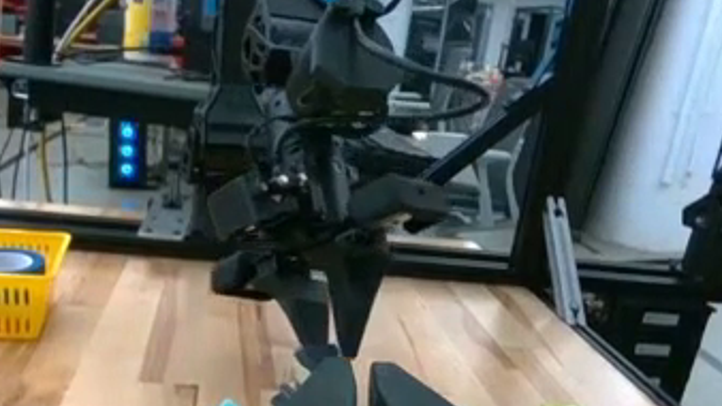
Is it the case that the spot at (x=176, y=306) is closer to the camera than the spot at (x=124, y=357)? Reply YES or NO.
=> NO.
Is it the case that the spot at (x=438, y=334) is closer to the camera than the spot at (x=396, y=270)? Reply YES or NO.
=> YES.
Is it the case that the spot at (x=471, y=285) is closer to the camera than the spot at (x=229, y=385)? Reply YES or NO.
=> NO.
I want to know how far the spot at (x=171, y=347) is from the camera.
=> 24.2 inches.
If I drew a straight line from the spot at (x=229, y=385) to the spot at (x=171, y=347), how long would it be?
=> 3.5 inches.
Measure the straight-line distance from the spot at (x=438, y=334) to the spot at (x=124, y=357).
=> 13.1 inches.
